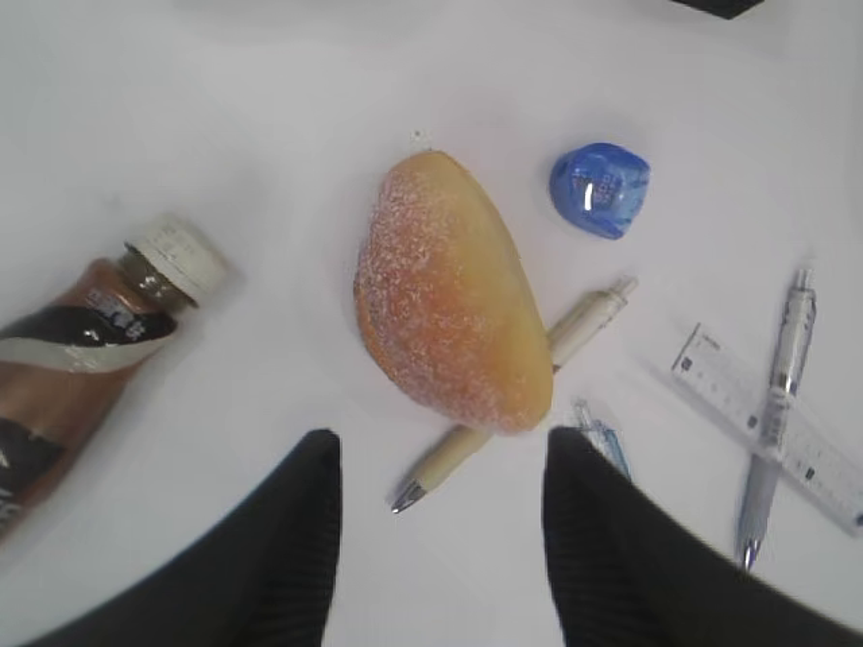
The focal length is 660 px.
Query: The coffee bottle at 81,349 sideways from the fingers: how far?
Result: 4.4 inches to the left
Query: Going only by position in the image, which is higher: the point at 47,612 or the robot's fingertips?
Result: the robot's fingertips
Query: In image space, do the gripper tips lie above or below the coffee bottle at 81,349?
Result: below
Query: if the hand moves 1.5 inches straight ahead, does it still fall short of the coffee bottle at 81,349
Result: yes
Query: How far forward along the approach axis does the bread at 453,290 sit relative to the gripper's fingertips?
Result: 4.2 inches
